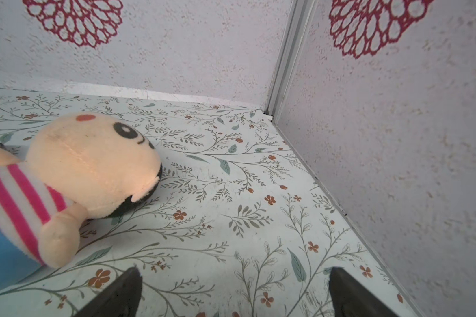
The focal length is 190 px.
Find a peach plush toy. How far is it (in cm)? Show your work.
Pixel: (89, 170)
Edge pixels: (33, 140), (71, 259)
Size in pixels = √((71 - 33)² + (259 - 140)²) = 125 px
True size ≈ 10.1 cm
Depth = focal length · true size / size in pixels = 190 · 10.1 / 125 = 15.4 cm
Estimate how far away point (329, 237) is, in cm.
25.8
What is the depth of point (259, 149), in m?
0.39
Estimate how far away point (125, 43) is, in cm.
42.7
